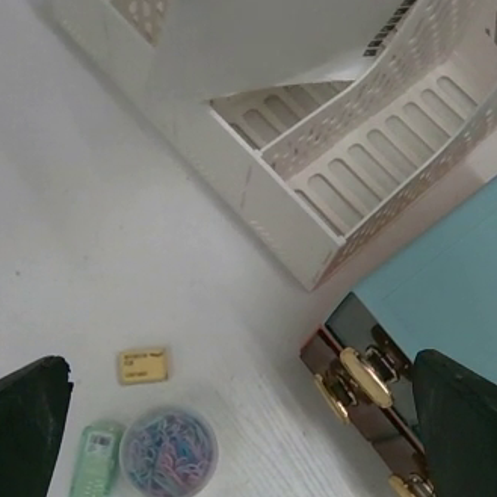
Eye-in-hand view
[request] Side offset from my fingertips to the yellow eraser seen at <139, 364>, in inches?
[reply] left 3
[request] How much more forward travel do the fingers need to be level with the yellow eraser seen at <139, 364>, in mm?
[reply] 146
